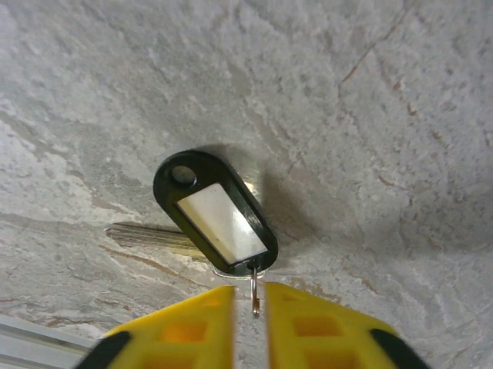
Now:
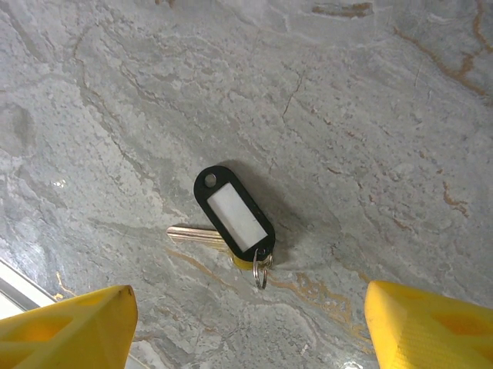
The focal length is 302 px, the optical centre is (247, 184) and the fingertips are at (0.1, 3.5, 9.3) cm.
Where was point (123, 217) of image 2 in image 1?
[14, 206]
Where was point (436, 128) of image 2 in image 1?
out of view
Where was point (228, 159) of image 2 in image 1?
[219, 142]
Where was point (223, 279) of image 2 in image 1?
[194, 279]
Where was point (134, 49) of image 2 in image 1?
out of view
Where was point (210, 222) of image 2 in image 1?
[180, 225]
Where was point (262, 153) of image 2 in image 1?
[283, 142]
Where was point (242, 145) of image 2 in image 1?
[250, 124]
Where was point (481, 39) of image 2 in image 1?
out of view
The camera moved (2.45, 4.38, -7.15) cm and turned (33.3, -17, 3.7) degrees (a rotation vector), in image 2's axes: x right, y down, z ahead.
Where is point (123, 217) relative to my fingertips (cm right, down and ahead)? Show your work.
Match in image 1: (14, 206)
Lens distortion: small
Without the rotation = (14, 206) rotated by (-33.3, 17, -3.7) degrees = (106, 407)
Disparity in y = 407 − 217 = 190 px
Pixels from centre = 407 − 184 = 223 px
Depth = (focal length × move down − pixels from centre × move ahead) ÷ disparity = (302 × 4.38 − 223 × (-7.15)) ÷ 190 = (1322.76 − (-1594.45)) ÷ 190 = 2917.21 ÷ 190 = 15.4 cm
Right of the camera = (x − centre x) × depth ÷ focal length = (123 − 247) × 15.4 ÷ 302 = -6.3 cm
Down from the camera = (y − centre y) × depth ÷ focal length = (217 − 184) × 15.4 ÷ 302 = 1.7 cm
From the fingertips = (right, down, depth) − fingertips = (-6.3, 1.7, 15.4) − (0.1, 3.5, 9.3) = (-6.4, -1.8, 6.1) cm
Is that point where the fingertips would close? no
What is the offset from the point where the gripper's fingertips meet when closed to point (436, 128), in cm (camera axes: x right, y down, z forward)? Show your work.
Match in image 1: out of view, so can't triangulate
Estimated depth ≈ 11.8 cm
Right of the camera = (x − centre x) × depth ÷ focal length = (436 − 247) × 11.8 ÷ 302 = 7.4 cm
Down from the camera = (y − centre y) × depth ÷ focal length = (128 − 184) × 11.8 ÷ 302 = -2.2 cm
From the fingertips = (right, down, depth) − fingertips = (7.4, -2.2, 11.8) − (0.1, 3.5, 9.3) = (7.3, -5.7, 2.5) cm
Is that point where the fingertips would close? no
